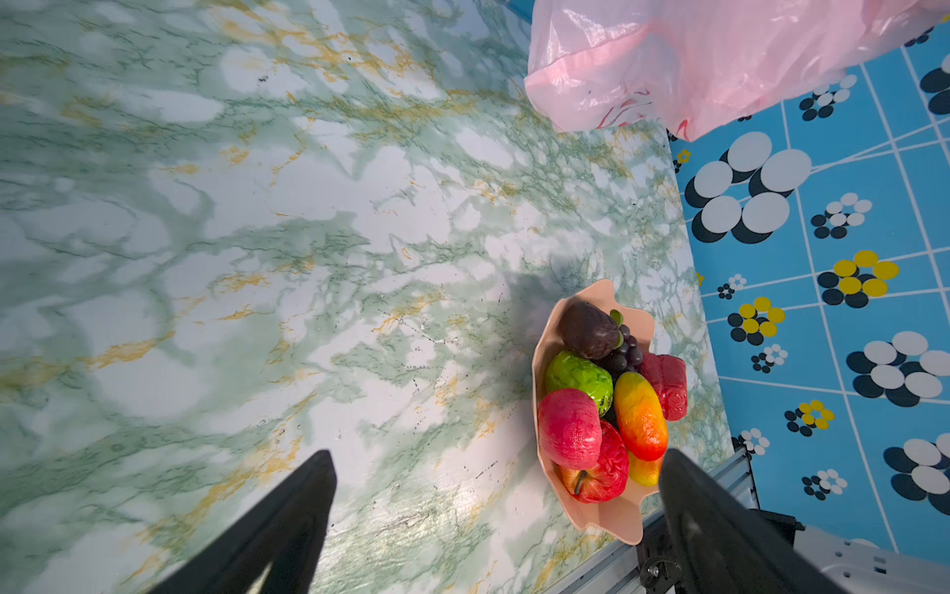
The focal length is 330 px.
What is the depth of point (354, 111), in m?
0.320
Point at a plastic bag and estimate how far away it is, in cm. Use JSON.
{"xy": [694, 63], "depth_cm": 17.8}
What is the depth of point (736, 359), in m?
0.709
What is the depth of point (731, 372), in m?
0.713
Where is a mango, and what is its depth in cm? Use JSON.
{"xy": [641, 423], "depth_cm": 32.9}
